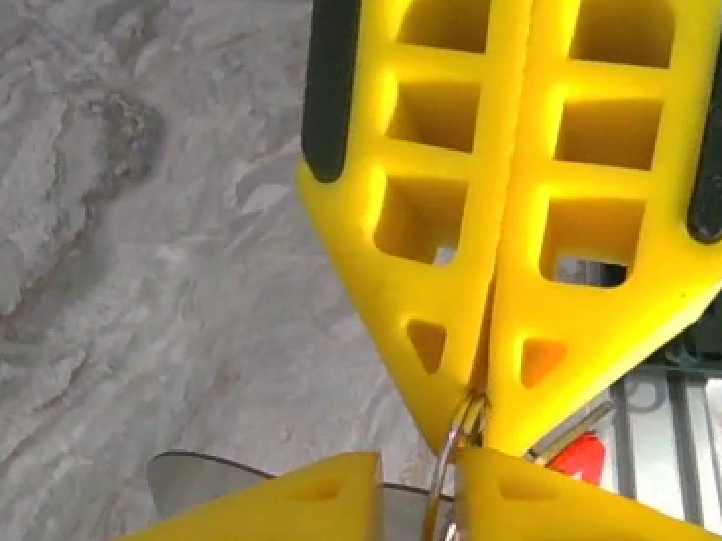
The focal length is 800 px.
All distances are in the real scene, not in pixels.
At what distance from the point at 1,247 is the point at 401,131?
46.6 cm

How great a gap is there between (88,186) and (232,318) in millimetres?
156

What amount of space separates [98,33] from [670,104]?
64.6 cm

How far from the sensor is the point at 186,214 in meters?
0.512

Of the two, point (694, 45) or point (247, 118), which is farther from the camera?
point (247, 118)

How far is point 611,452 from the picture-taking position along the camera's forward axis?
392 mm

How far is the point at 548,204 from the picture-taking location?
0.290 feet

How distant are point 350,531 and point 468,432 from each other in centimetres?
2.2

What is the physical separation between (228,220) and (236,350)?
0.322ft

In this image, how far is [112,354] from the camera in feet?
1.468

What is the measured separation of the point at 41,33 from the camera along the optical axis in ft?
2.151

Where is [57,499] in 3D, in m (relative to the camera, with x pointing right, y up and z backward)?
(-0.144, -0.108, -0.397)

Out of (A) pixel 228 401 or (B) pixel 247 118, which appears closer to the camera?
(A) pixel 228 401

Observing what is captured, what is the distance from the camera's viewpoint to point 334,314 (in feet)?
1.492

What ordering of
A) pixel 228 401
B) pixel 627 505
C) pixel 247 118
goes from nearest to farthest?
pixel 627 505 < pixel 228 401 < pixel 247 118

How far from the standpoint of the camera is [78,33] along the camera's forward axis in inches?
25.69

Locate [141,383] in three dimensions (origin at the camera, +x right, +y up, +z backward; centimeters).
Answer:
(-11.6, -5.9, -43.5)

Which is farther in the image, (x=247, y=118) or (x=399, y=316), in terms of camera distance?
(x=247, y=118)

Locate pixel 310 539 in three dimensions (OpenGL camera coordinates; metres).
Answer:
(-0.004, -0.024, -0.073)

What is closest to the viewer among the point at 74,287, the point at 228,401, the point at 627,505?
the point at 627,505

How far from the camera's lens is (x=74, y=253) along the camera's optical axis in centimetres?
49.7

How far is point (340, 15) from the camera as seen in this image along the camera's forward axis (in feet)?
0.303

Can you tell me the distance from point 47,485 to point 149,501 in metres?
0.052
